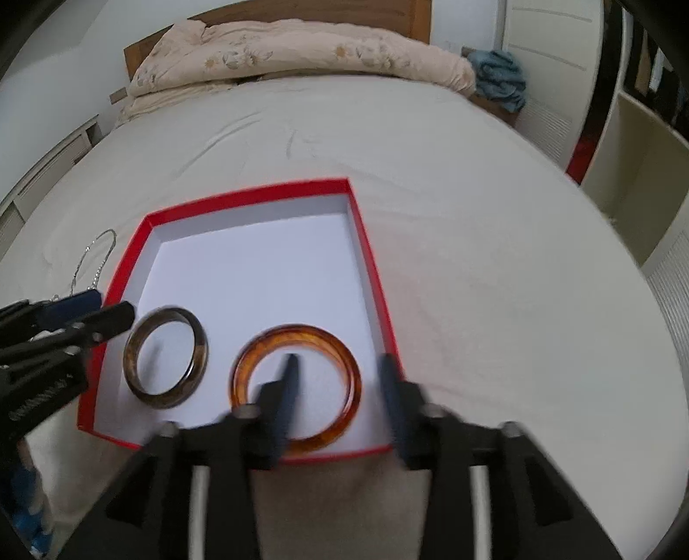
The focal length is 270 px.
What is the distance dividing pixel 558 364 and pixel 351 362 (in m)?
0.17

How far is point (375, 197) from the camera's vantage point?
0.27 metres

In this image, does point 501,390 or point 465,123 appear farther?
point 465,123

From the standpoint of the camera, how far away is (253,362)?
0.15m

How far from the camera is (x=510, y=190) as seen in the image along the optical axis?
30.7 centimetres

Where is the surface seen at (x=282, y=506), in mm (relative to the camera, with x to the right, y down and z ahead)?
(-33, 122, 103)

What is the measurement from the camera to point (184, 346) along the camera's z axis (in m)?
0.16

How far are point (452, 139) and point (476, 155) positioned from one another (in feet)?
0.22

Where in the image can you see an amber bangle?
[300, 333]

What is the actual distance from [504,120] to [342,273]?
5.053 ft

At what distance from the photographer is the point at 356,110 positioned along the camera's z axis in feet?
1.64

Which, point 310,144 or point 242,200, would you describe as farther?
point 310,144

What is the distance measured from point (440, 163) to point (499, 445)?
1.191ft

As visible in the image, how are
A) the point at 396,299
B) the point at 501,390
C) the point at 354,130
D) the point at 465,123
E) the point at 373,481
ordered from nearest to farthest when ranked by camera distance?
the point at 373,481 → the point at 501,390 → the point at 396,299 → the point at 354,130 → the point at 465,123

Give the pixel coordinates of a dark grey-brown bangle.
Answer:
[197,341]

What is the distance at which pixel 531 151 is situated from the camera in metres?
0.45

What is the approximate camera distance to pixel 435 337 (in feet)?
0.56

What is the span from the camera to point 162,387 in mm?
141

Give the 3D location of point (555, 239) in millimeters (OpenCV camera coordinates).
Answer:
(255, -53, 247)

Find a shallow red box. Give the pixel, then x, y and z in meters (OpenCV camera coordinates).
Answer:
(249, 252), at (-0.080, -0.024, 0.217)

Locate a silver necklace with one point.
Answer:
(98, 255)
